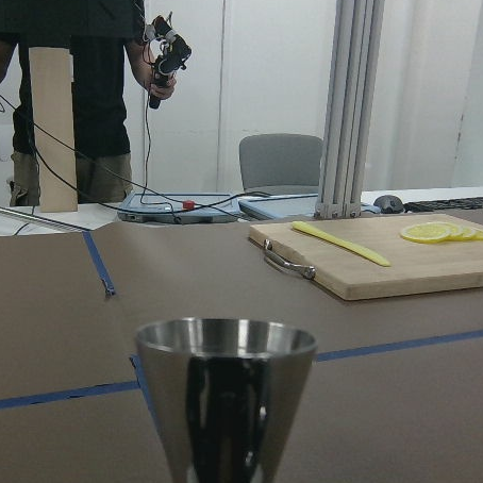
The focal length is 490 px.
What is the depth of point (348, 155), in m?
0.744
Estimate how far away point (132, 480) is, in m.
0.249
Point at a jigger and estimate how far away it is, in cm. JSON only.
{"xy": [226, 378], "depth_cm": 14.8}
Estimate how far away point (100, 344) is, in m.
0.385
